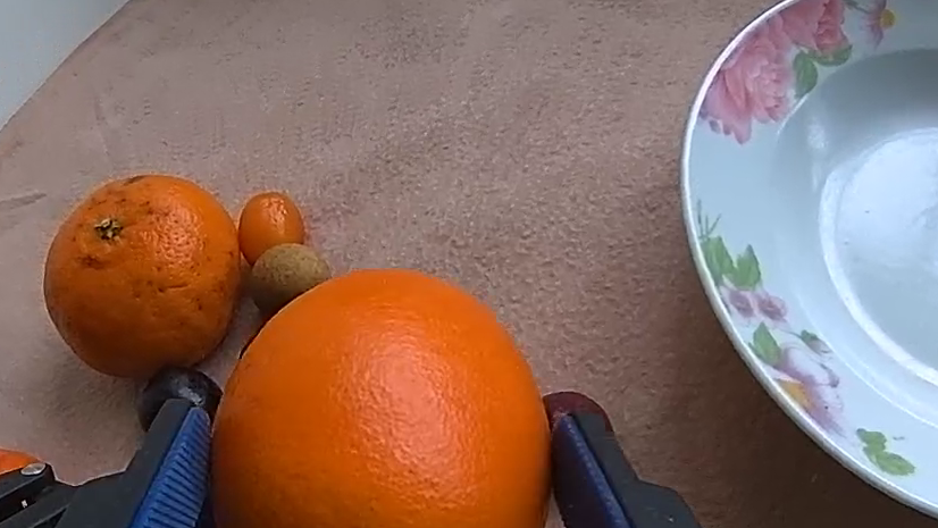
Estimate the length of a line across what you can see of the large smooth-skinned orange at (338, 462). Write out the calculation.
Physical size: about 5.9 cm
Opposite edges: (213, 496), (544, 408)
Apparent size = sqrt((544 - 213)^2 + (496 - 408)^2) = 342 px
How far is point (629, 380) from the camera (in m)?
0.173
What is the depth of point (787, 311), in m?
0.144
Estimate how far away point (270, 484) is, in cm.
10.5
